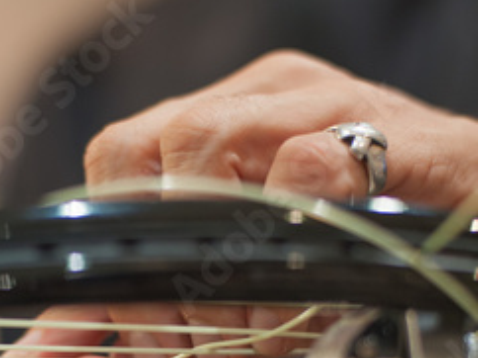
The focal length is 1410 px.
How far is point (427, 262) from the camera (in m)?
0.327
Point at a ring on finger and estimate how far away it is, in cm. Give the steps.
Position in the image: (366, 151)
Opposite edges: (348, 123), (386, 184)
Apparent size = √((386 − 348)² + (184 − 123)²) = 72 px
Physical size ≈ 1.9 cm
Depth = focal length × physical size ÷ apparent size = 1410 × 1.9 ÷ 72 = 37.2 cm
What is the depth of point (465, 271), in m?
0.327
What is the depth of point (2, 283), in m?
0.321
